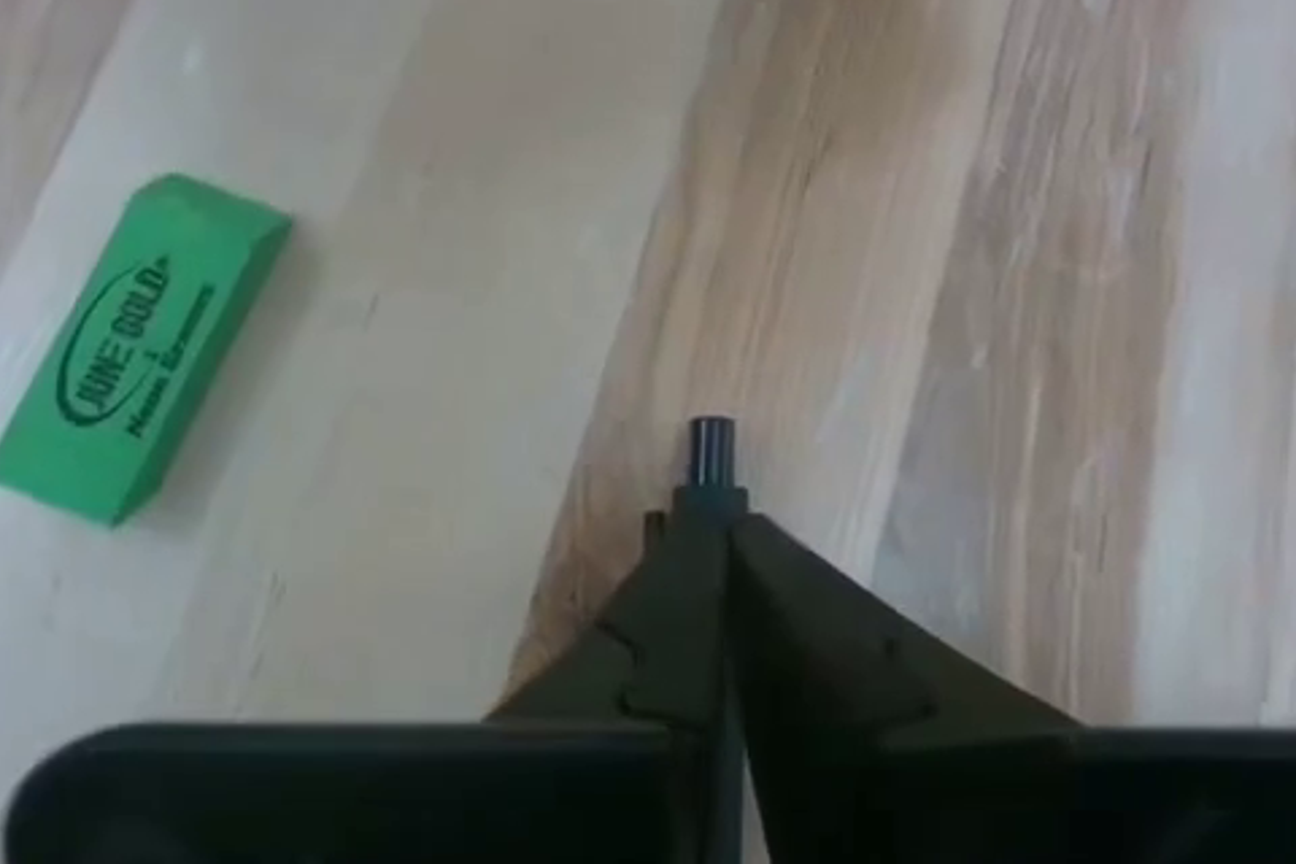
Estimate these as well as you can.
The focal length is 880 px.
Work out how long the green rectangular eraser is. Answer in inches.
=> approximately 1.9 inches
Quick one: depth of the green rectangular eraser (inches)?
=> approximately 4.7 inches
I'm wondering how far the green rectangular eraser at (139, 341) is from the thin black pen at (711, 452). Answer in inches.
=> approximately 3.1 inches
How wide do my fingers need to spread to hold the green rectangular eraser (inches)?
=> approximately 0.8 inches
